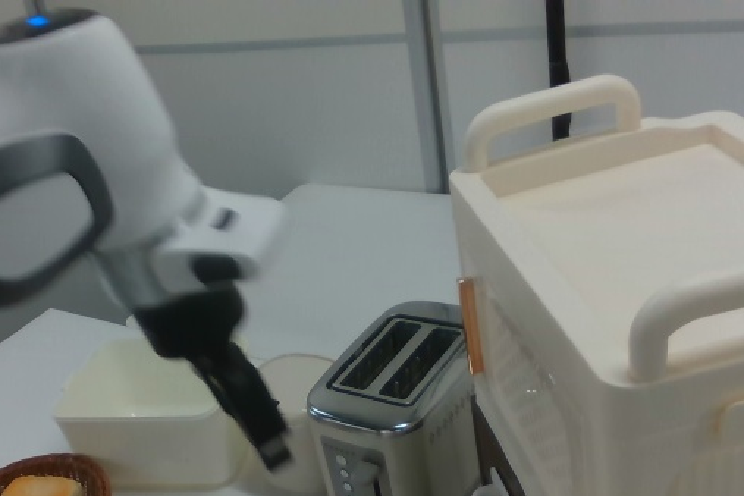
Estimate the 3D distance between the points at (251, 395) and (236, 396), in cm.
1.1
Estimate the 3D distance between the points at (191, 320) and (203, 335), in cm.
1.5
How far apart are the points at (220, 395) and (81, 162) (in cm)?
20.7
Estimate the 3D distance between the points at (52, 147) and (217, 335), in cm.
17.7
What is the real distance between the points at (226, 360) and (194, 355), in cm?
2.3
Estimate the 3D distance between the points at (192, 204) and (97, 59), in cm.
10.8
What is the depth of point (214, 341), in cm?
60.9
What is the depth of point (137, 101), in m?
0.519
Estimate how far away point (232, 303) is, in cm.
61.3
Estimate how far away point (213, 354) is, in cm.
61.3
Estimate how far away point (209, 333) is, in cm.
60.4
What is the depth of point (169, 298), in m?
0.605
